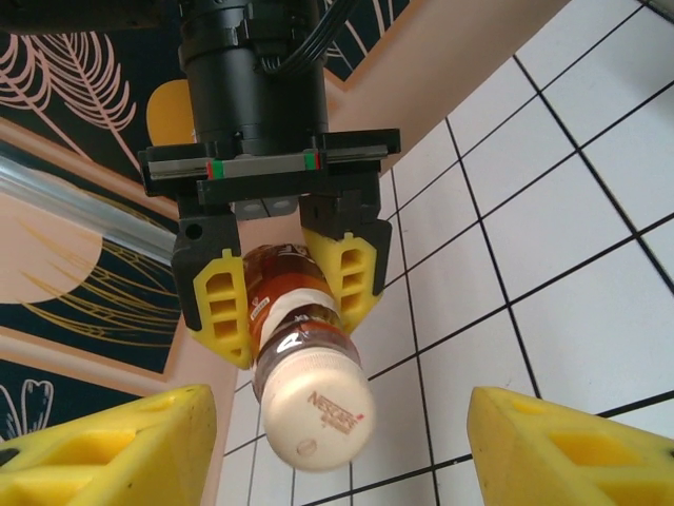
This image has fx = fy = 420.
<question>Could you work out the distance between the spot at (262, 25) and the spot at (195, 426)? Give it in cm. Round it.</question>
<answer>approx. 13 centimetres</answer>
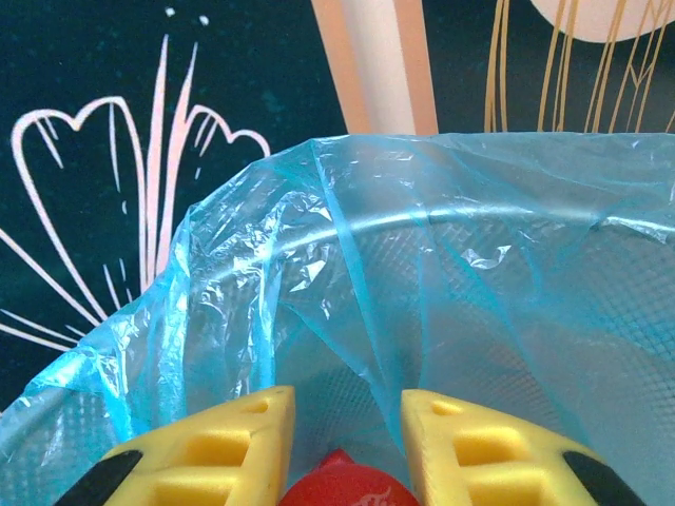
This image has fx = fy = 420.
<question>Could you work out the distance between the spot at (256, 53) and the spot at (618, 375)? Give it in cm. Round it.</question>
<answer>approx. 16 centimetres</answer>
